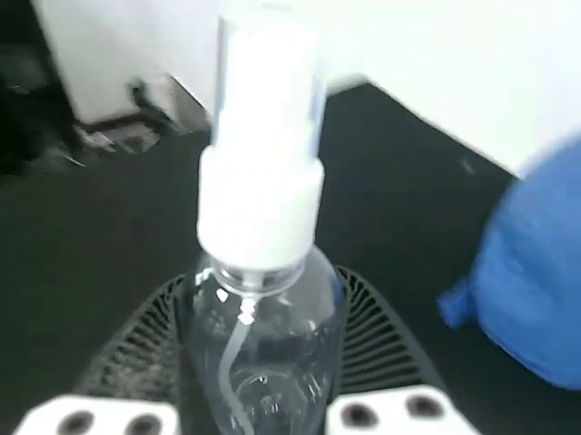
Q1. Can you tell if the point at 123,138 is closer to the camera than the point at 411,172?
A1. No.

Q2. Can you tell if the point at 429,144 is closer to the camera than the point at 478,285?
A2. No.

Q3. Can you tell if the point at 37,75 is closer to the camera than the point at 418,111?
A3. No.

